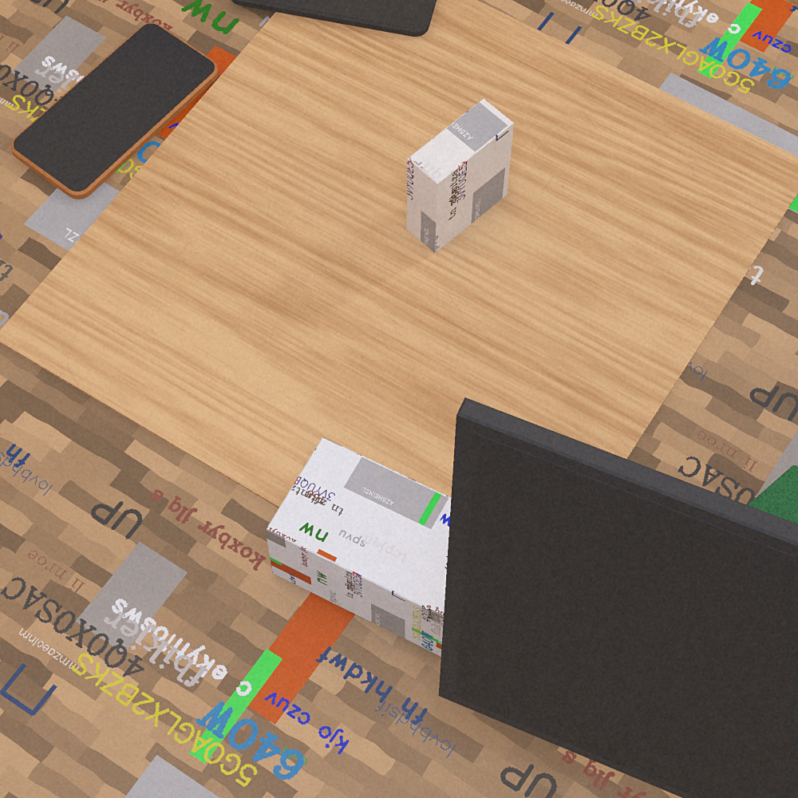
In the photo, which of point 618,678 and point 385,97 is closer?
point 618,678

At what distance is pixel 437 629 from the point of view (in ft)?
3.357

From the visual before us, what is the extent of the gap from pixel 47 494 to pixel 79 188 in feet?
0.751

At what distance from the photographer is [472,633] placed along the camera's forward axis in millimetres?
813

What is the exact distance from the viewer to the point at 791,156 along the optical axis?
1236 millimetres

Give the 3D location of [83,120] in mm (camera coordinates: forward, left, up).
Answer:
(1243, 223, 196)

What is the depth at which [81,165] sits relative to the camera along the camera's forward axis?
122.4 centimetres

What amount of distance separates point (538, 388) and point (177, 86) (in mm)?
347

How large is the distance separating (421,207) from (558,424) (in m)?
0.171

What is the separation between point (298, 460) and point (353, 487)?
0.300 feet

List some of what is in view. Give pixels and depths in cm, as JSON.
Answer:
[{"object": "box", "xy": [366, 543], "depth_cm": 102.4}]

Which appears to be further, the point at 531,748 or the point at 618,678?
the point at 531,748

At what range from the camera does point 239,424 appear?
1.135 meters

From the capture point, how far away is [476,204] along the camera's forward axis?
1193mm

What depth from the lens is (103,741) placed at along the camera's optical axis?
1037 millimetres

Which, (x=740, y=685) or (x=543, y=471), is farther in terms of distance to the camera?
(x=740, y=685)

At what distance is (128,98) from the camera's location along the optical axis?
1.252 metres

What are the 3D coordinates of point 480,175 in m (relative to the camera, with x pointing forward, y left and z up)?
(1.165, -0.054, 0.148)
